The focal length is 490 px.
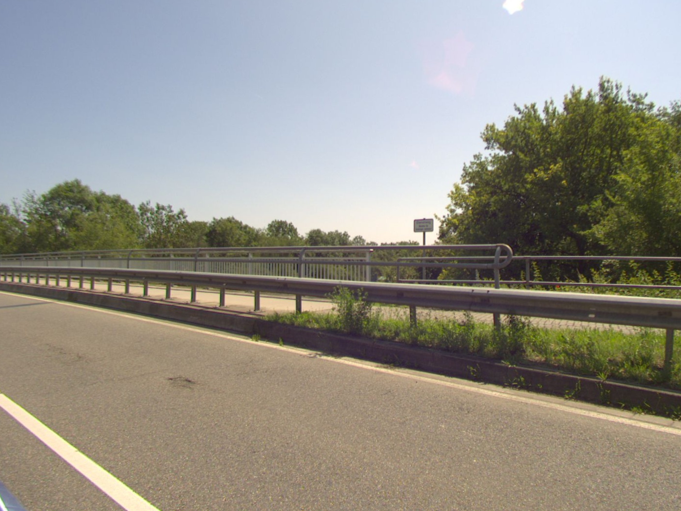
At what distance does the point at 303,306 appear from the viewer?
11015mm

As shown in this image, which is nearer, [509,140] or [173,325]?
[173,325]

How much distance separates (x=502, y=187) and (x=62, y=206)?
42.5m

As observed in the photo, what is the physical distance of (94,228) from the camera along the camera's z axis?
47.4m

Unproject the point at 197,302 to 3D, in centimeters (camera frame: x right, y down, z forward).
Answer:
(-346, 112, 1227)

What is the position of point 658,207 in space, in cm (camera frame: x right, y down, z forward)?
(996, -145, 1451)

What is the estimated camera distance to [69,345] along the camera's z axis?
821cm

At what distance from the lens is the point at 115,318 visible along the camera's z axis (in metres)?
11.5

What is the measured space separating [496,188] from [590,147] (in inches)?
225

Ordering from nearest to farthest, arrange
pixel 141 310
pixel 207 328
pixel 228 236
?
pixel 207 328, pixel 141 310, pixel 228 236

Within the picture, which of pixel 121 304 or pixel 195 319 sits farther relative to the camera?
pixel 121 304

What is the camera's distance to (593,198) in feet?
69.2

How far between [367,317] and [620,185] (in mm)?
16491

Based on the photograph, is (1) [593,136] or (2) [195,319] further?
(1) [593,136]

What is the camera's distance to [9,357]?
24.3ft

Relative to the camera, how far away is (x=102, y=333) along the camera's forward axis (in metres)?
9.34

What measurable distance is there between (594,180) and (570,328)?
18.3 metres

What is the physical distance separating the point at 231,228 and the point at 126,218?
16.7 metres

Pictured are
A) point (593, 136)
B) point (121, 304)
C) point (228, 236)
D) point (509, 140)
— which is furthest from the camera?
point (228, 236)

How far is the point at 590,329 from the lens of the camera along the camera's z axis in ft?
23.6

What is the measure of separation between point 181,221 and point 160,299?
50889 mm

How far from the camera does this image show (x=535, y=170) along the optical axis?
19.8m

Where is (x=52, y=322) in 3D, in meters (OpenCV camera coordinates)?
(-6.20, 1.40, 11.09)
